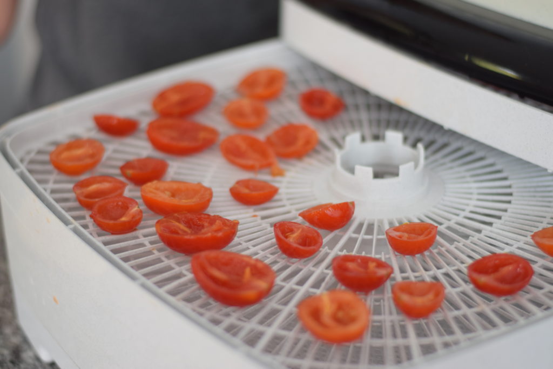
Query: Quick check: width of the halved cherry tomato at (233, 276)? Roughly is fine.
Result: about 0.02 m
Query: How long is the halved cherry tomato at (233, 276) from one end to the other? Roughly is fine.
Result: about 0.03 m
